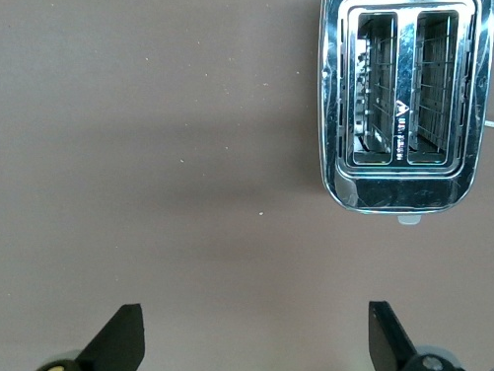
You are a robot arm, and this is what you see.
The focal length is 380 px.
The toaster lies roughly 26 centimeters from the fingertips.
